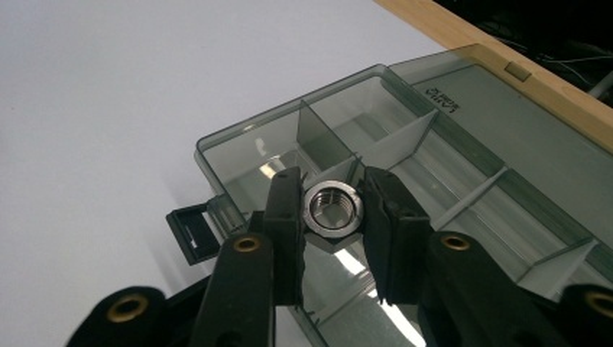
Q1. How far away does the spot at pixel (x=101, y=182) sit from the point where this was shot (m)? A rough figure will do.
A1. 0.18

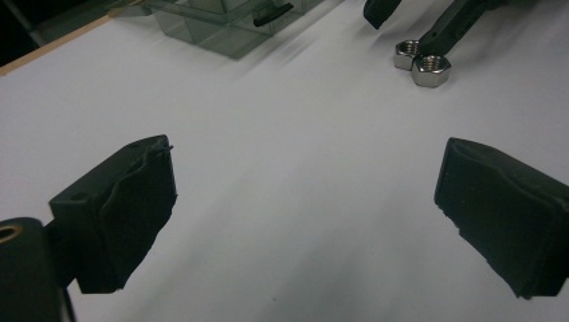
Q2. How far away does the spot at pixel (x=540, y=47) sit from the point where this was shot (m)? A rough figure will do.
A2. 0.21

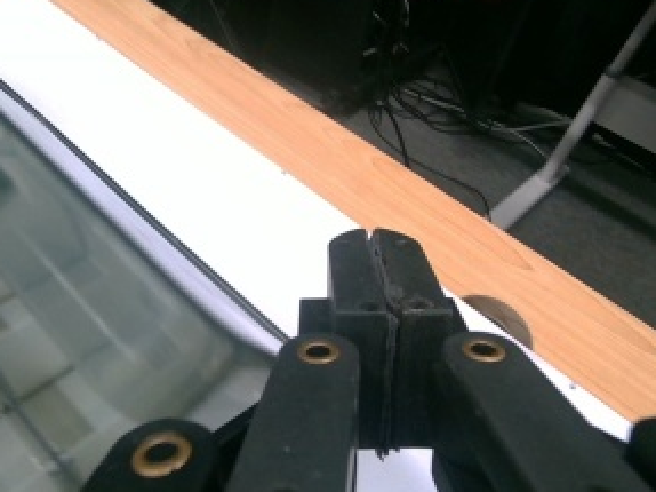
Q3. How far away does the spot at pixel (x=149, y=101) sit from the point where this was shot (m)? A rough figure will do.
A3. 0.34

